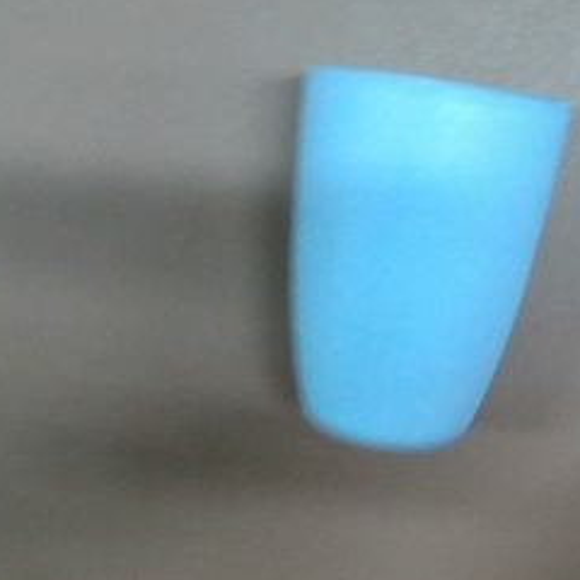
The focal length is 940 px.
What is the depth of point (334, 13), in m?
0.293
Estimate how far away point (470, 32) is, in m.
0.293
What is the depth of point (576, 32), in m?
0.292
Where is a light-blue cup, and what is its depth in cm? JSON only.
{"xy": [424, 177], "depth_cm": 24.3}
